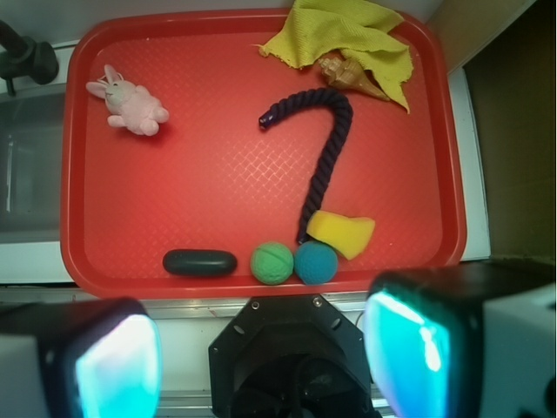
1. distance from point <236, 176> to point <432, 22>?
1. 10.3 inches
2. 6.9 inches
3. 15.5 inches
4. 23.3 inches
1
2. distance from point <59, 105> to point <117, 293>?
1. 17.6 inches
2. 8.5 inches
2
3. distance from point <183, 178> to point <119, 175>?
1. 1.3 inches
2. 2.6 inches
2
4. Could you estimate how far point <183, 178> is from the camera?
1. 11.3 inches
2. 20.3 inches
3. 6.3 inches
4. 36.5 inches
1
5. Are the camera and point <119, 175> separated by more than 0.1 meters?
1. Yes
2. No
1
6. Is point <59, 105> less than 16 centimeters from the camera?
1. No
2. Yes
1
